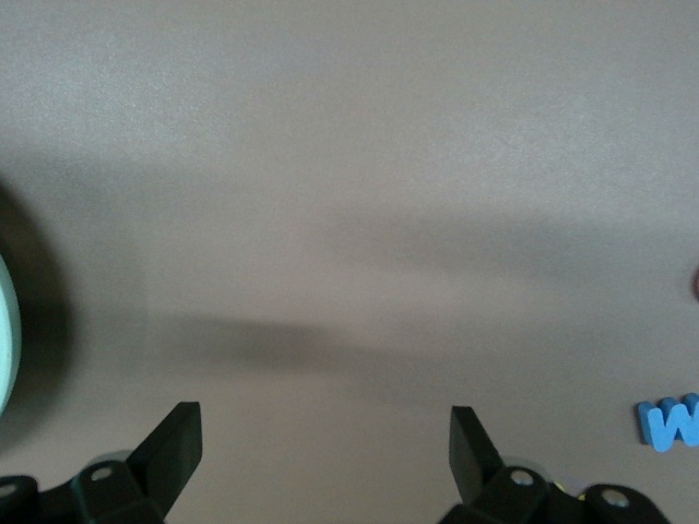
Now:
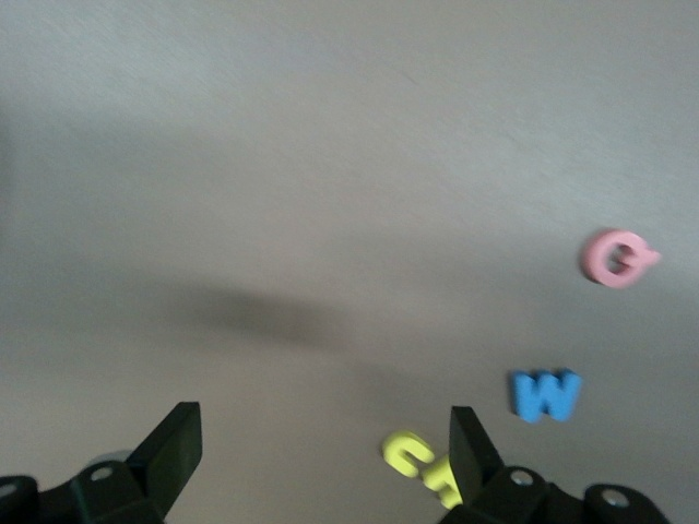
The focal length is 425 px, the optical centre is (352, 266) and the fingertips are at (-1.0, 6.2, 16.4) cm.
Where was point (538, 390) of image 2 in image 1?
[669, 420]
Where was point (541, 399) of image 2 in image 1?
[673, 428]
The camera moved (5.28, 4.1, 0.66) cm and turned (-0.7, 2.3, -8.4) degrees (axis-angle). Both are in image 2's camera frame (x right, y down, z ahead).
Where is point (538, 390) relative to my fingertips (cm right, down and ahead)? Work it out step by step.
In image 1: (669, 420)
Lens distortion: small
With the camera's turn undone = (669, 420) rotated by (0.7, -2.3, 8.4) degrees = (617, 452)
Parallax in x = 617 − 538 = 79 px
Pixels from centre = 617 − 352 = 265 px
Depth = (focal length × move right − pixels from centre × move ahead) ÷ parallax = (425 × 5.28 − 265 × 0.66) ÷ 79 = (2244 − 174.9) ÷ 79 = 2069.1 ÷ 79 = 26.2 cm
Right of the camera = (x − centre x) × depth ÷ focal length = (538 − 352) × 26.2 ÷ 425 = 11.5 cm
Down from the camera = (y − centre y) × depth ÷ focal length = (390 − 266) × 26.2 ÷ 425 = 7.6 cm
Offset = (right, down, depth) − fingertips = (11.5, 7.6, 26.2) − (-1.0, 6.2, 16.4) = (12.5, 1.4, 9.8) cm
Would the fingertips close on that exact spot? no
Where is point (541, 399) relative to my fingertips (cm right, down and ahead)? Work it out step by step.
In image 1: (673, 428)
Lens distortion: small
With the camera's turn undone = (673, 428) rotated by (0.7, -2.3, 8.4) degrees = (620, 460)
Parallax in x = 620 − 541 = 79 px
Pixels from centre = 620 − 352 = 268 px
Depth = (focal length × move right − pixels from centre × move ahead) ÷ parallax = (425 × 5.28 − 268 × 0.66) ÷ 79 = (2244 − 176.88) ÷ 79 = 2067.12 ÷ 79 = 26.2 cm
Right of the camera = (x − centre x) × depth ÷ focal length = (541 − 352) × 26.2 ÷ 425 = 11.7 cm
Down from the camera = (y − centre y) × depth ÷ focal length = (399 − 266) × 26.2 ÷ 425 = 8.2 cm
Offset = (right, down, depth) − fingertips = (11.7, 8.2, 26.2) − (-1.0, 6.2, 16.4) = (12.7, 2.0, 9.8) cm
Would the fingertips close on that exact spot? no
